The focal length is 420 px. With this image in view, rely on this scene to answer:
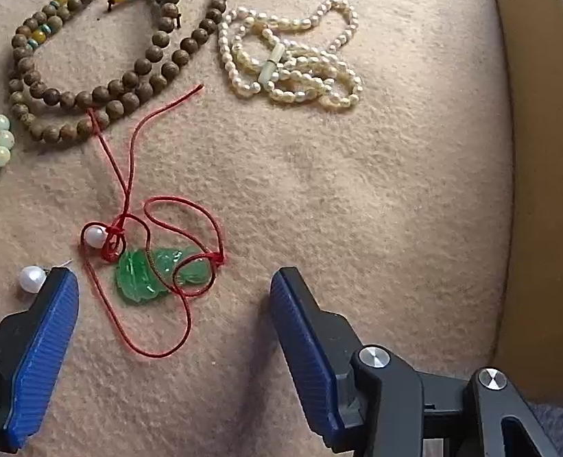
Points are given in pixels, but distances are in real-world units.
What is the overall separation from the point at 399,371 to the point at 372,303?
0.053 meters

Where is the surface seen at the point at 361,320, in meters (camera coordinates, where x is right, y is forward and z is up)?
(0.027, 0.133, -0.030)

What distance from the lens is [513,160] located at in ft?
0.524

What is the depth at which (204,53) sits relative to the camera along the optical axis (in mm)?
152

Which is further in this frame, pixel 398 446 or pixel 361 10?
pixel 361 10

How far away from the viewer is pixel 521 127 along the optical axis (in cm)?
15.4

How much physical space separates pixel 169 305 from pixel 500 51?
0.622 ft

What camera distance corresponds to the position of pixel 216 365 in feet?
0.401

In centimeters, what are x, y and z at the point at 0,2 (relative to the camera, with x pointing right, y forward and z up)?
(-13.1, 14.7, 10.8)

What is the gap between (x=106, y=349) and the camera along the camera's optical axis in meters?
0.118

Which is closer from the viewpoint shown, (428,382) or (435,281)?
(428,382)

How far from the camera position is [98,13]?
15.1cm

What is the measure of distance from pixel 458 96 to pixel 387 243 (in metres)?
0.075

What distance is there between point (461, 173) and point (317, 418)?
111 millimetres

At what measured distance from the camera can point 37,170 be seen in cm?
12.9

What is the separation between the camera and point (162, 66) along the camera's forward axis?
0.484ft

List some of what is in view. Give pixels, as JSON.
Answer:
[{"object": "loose pearl earring", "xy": [33, 279]}, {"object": "pearl strand", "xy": [286, 62]}, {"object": "red cord", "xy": [108, 252]}, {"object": "cardboard box", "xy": [554, 123]}, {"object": "brown bead necklace", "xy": [115, 20]}]

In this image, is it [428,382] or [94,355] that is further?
[94,355]
